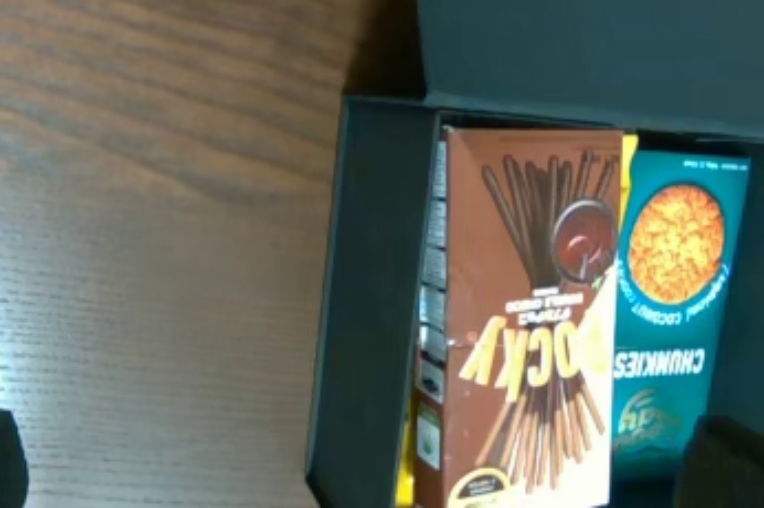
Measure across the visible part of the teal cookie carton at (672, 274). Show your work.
Real span ~ 15.8 cm
Edge pixels: (640, 475), (692, 154)
Span in the image = sqrt((692 - 640)**2 + (475 - 154)**2) = 325 px
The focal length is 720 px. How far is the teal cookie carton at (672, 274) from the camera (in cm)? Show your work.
Depth = focal length * real span / span in the image = 720 * 15.8 / 325 = 35.0 cm
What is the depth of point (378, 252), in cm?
27.7
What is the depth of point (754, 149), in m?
0.34
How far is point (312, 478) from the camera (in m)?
0.33
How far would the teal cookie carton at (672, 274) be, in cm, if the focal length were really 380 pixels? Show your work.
Depth = focal length * real span / span in the image = 380 * 15.8 / 325 = 18.5 cm
